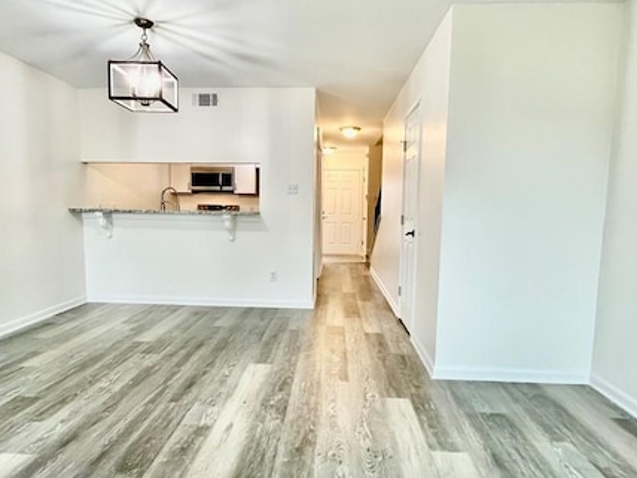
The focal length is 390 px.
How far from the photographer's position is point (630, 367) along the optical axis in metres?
2.26

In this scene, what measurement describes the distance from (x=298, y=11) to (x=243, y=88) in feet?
6.24

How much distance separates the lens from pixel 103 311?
4108 mm

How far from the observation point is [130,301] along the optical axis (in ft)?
14.8

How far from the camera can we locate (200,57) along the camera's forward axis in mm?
3347

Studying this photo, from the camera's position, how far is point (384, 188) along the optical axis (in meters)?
5.56

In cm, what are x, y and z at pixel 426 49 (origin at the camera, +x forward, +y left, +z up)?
(310, -84, 148)

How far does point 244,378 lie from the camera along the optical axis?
2567mm

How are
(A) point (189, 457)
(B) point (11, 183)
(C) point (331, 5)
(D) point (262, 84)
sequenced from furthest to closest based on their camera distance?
1. (D) point (262, 84)
2. (B) point (11, 183)
3. (C) point (331, 5)
4. (A) point (189, 457)

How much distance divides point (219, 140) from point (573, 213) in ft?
11.2

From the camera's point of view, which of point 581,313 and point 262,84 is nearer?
point 581,313

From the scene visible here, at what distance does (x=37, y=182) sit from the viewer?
149 inches

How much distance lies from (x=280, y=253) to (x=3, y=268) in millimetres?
2555

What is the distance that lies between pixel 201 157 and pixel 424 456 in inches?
144

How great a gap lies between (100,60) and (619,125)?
3.99 m

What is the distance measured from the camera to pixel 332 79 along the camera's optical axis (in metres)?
3.94

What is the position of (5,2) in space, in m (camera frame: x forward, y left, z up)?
(2.45, 1.98, 1.49)

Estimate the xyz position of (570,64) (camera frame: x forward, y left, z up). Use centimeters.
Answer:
(245, -156, 108)

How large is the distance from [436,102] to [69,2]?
2475 millimetres

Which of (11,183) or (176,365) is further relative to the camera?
(11,183)

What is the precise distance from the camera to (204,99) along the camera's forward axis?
14.2 feet

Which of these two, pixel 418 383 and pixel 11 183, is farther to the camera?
pixel 11 183

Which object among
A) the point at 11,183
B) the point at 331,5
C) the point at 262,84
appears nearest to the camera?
the point at 331,5
